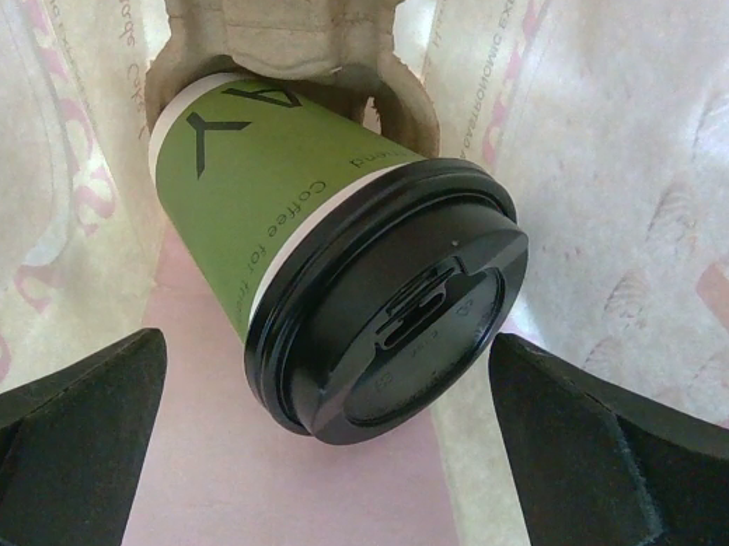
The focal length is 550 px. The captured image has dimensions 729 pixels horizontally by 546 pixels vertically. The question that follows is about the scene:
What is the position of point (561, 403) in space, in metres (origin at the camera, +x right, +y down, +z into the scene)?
(0.037, 0.025, 0.105)

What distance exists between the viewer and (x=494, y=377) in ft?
0.488

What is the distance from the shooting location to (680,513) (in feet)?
0.231

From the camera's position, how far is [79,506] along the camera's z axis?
0.096 meters

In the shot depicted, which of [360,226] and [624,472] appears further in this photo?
[360,226]

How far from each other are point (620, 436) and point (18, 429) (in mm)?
90

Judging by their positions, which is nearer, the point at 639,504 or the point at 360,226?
the point at 639,504

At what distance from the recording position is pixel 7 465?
75mm

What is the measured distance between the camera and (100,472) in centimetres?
10.6

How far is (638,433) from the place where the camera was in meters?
0.082

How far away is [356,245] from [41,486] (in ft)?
0.237

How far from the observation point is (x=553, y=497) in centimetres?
10.9

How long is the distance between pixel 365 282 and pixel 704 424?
6.4cm

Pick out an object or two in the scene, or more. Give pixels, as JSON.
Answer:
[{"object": "takeout coffee", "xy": [258, 184]}, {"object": "black lid", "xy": [389, 308]}]

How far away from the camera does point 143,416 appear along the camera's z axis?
13.0 centimetres

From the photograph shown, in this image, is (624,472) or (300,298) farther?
(300,298)

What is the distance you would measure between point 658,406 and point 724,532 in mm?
36

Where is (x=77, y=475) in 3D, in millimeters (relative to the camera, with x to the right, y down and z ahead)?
(-52, 37, 96)
